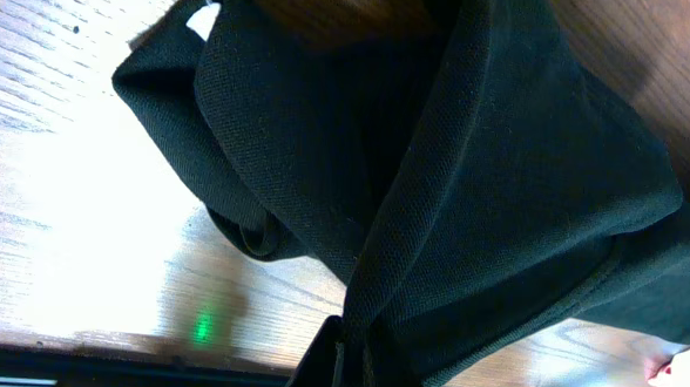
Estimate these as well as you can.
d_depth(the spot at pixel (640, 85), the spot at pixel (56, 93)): 2 inches
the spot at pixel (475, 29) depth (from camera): 5 inches
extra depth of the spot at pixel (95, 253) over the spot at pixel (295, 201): 3 inches
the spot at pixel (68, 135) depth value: 7 inches
